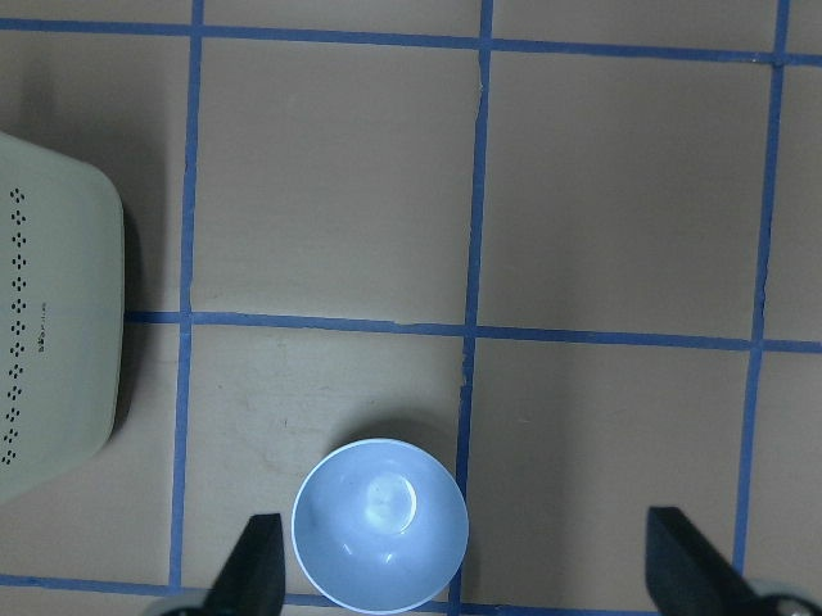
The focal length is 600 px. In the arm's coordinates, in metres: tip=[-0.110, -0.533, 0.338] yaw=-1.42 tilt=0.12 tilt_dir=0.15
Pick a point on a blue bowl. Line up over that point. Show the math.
Blue bowl: at (380, 516)
Going straight down, the gripper lands at: (433, 382)
Error right in the image ≈ -0.047 m
Error up in the image ≈ -0.114 m
Image right, in the arm's axes = (cos(yaw), sin(yaw)) = (cos(-1.42), sin(-1.42)) = (0.150, -0.989)
Image up, in the arm's axes = (-sin(yaw), cos(yaw)) = (0.989, 0.150)
Move = error right * image right + error up * image up = -0.047 * (0.150, -0.989) + (-0.114) * (0.989, 0.150) = (-0.120, 0.029) m
New position = tip + move = (-0.110, -0.533) + (-0.120, 0.029) = (-0.230, -0.504) m
Distance to move = sqrt((-0.120)^2 + 0.029^2) = 0.123 m
Lined up already (within 0.02 m)? 0.123 >= 0.02, so no
